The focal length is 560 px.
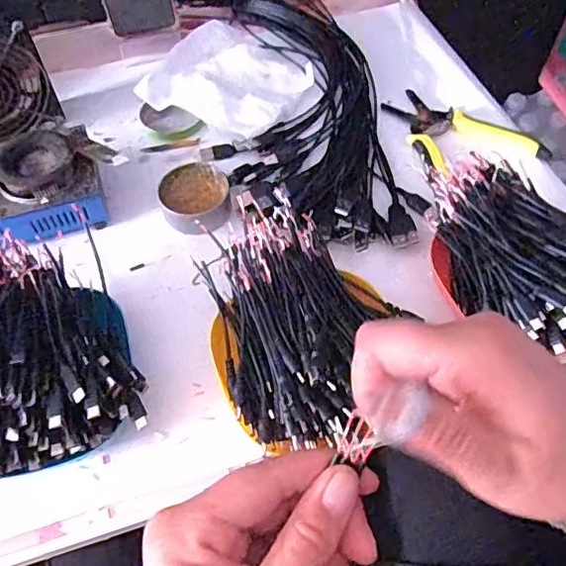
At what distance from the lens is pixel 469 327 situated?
0.209 meters

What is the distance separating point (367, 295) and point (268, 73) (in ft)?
1.037

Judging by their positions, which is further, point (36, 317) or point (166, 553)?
point (36, 317)

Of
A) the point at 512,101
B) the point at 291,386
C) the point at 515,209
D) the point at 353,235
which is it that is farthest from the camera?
the point at 512,101

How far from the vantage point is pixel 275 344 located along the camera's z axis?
1.264 feet

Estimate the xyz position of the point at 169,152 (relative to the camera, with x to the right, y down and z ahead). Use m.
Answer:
(-0.114, -0.131, 0.566)

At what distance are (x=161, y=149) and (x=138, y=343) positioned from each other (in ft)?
0.734

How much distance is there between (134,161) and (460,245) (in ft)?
1.062

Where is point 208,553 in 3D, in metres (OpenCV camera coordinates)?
(-0.026, 0.094, 0.196)

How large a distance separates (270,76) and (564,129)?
62.5cm

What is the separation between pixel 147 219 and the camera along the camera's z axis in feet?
1.721

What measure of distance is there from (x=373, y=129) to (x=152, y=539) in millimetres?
465

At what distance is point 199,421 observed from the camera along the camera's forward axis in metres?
0.415

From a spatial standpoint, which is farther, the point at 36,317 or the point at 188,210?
the point at 188,210

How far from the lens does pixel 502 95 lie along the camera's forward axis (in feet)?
3.384

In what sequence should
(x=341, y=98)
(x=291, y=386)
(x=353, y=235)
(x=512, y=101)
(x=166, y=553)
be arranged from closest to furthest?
1. (x=166, y=553)
2. (x=291, y=386)
3. (x=353, y=235)
4. (x=341, y=98)
5. (x=512, y=101)

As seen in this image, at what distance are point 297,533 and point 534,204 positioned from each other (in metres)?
0.343

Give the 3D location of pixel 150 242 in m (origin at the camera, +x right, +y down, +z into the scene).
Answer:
(-0.119, -0.036, 0.506)

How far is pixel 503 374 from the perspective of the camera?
0.668ft

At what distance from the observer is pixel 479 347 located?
0.677ft

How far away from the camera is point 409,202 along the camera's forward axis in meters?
0.513

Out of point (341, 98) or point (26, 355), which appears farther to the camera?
point (341, 98)

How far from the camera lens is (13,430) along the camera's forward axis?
357mm
